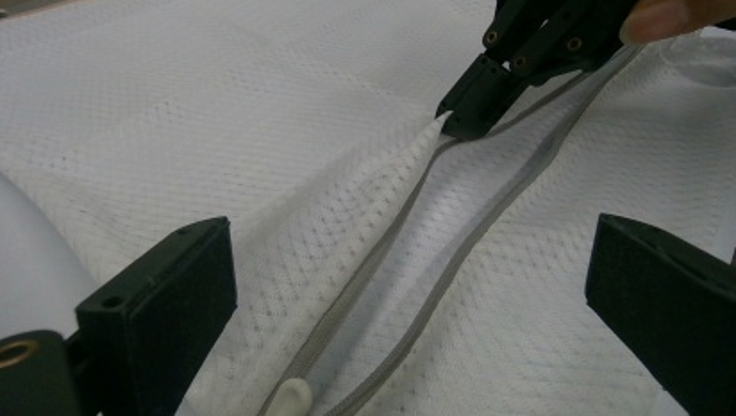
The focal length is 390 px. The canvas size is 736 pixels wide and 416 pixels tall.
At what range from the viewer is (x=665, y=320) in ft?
0.236

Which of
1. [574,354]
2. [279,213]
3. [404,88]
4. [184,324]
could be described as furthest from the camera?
[404,88]

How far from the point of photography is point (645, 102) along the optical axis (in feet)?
0.811

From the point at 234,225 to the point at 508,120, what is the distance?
16.9 centimetres

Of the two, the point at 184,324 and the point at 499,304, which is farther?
the point at 499,304

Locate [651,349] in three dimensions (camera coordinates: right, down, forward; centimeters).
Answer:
(5.6, 2.8, 7.6)

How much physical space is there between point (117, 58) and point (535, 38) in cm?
29.1

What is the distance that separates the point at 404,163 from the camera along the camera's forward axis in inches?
7.67

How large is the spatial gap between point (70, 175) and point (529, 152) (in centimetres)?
25.2

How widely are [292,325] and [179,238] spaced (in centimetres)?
8.1

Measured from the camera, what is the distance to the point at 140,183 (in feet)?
0.672

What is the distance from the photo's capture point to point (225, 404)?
13.4 cm

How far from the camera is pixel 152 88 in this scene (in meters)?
0.263

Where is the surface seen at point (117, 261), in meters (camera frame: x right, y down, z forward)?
(-0.112, 0.024, 0.172)

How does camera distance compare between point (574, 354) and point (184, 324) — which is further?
point (574, 354)

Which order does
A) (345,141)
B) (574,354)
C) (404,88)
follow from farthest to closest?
(404,88), (345,141), (574,354)

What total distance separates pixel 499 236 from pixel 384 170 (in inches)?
2.59

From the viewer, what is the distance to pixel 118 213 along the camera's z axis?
7.53 inches

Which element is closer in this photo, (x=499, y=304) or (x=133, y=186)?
(x=499, y=304)

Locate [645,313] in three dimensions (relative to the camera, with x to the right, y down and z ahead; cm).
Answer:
(5.6, 2.1, 7.7)

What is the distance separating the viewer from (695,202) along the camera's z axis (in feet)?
0.631

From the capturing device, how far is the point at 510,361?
14.3cm

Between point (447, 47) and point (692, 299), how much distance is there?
0.273m
